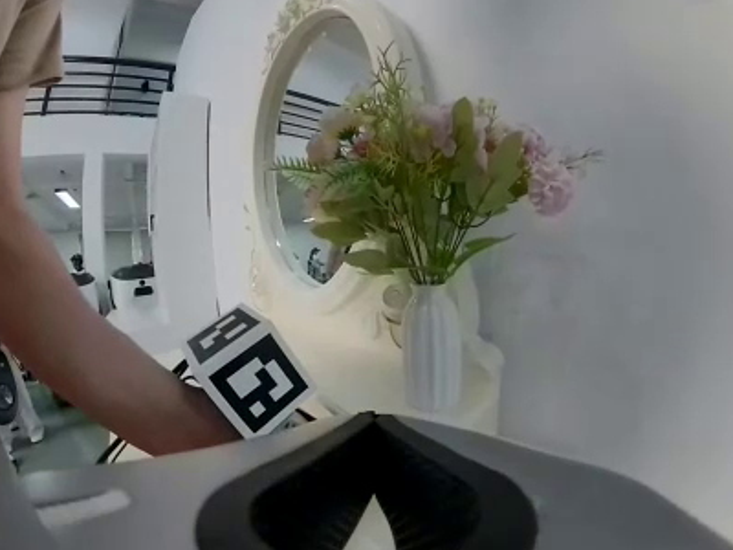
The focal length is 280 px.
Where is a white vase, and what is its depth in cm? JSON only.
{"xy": [431, 314], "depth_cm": 25.2}
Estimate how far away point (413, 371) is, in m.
0.258
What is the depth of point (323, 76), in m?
0.494
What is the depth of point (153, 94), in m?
2.738
